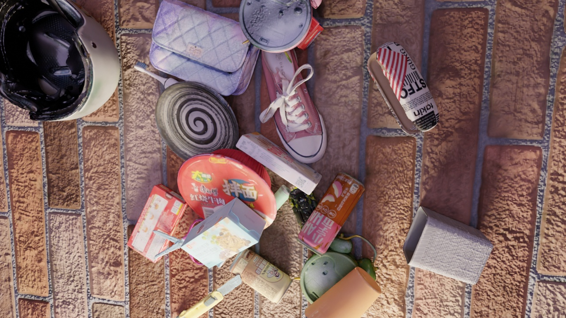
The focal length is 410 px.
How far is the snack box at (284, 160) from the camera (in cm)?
74.0
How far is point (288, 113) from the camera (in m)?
0.676
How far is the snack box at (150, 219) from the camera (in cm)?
84.7
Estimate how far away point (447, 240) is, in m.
0.648
